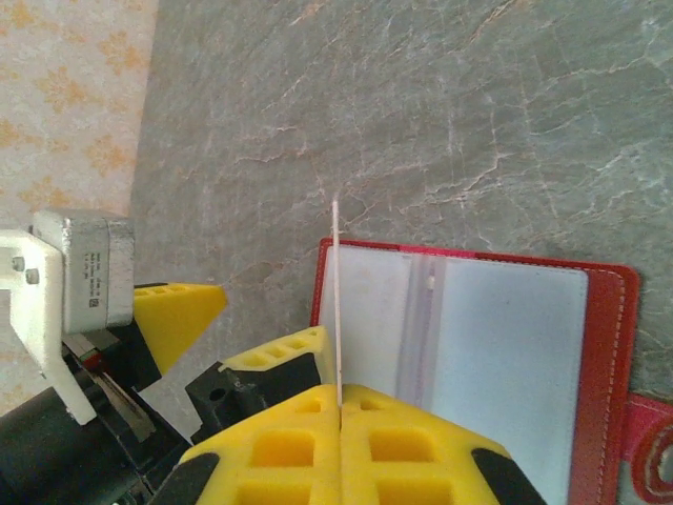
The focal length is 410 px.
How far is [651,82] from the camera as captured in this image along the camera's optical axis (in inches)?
5.33

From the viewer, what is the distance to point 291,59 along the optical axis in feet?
0.982

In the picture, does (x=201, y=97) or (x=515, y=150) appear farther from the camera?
(x=201, y=97)

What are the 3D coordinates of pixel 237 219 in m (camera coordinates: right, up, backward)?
(-0.085, 0.024, -0.338)

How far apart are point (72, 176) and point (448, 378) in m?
0.577

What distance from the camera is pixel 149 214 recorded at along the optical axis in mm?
507

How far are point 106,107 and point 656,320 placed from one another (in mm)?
648

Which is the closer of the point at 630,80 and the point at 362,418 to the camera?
the point at 362,418

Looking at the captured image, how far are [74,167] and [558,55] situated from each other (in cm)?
59.7

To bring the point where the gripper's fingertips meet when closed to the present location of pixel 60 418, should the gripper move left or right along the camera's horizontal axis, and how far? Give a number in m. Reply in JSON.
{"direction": "left", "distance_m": 0.108}

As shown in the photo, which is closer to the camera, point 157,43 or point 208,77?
point 208,77

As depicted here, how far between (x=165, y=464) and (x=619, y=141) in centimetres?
20.0

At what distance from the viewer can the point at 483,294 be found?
173mm

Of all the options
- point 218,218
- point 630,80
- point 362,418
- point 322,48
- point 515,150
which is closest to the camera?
point 362,418

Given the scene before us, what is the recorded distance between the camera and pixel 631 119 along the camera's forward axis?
0.138m

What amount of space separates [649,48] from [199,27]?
43.4 centimetres

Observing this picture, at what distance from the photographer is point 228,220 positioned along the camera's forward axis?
349 mm

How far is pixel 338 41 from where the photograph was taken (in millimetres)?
261

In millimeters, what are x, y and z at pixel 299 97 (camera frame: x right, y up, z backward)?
(-29, 106, -287)

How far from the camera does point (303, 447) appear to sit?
72mm

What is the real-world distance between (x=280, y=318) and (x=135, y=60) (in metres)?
0.501

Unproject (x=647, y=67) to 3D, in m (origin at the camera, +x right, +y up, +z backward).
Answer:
(0.103, 0.061, -0.137)

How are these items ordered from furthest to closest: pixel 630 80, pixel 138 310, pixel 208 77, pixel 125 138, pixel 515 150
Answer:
pixel 125 138, pixel 208 77, pixel 138 310, pixel 515 150, pixel 630 80

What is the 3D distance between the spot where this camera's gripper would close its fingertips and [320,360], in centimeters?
8.6

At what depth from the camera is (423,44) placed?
209mm

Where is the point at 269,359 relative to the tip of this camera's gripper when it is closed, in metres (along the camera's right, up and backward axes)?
(-0.030, -0.010, -0.076)

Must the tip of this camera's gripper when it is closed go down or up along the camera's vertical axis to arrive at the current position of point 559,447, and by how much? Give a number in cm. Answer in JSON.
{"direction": "down", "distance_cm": 3.6}
